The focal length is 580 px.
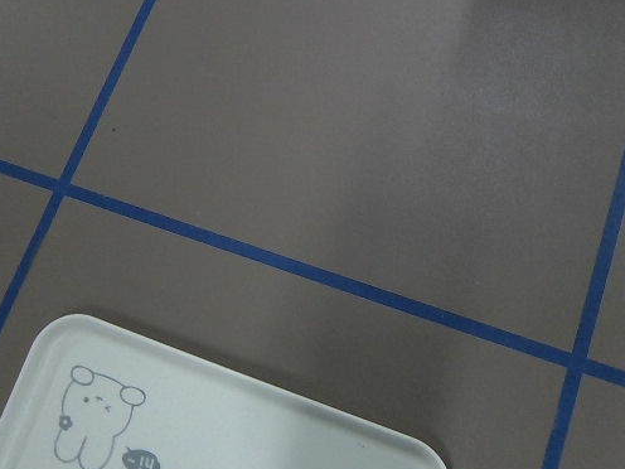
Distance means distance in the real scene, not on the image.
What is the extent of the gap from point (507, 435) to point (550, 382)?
0.147ft

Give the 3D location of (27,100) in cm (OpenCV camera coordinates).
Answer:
(-23.5, -11.1, 48.9)

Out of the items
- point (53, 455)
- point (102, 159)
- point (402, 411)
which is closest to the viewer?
point (402, 411)

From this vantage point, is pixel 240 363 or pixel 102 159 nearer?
pixel 240 363

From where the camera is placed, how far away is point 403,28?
450mm

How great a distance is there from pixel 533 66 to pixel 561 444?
268 millimetres

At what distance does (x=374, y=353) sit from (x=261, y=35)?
0.27 meters

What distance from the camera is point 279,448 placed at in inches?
15.72

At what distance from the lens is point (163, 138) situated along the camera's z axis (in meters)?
0.46

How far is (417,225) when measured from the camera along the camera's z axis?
41.7 cm

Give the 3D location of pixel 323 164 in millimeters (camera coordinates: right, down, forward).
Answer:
(8, -53, 437)

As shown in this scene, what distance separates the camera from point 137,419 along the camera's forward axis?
16.48 inches

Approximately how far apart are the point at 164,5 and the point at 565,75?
327 mm

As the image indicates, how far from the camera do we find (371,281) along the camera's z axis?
0.41 metres

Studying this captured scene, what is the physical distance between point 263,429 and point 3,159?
0.30 meters

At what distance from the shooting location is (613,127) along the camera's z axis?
0.41 meters

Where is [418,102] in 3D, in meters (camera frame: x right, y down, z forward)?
(0.081, -0.100, 0.435)

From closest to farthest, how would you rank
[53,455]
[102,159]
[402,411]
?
[402,411]
[53,455]
[102,159]

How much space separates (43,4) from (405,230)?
0.37 metres

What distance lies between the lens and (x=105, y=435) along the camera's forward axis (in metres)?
0.42

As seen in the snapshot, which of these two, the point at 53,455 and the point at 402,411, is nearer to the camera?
the point at 402,411

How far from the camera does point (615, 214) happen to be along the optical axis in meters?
0.40

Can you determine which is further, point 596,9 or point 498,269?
point 596,9
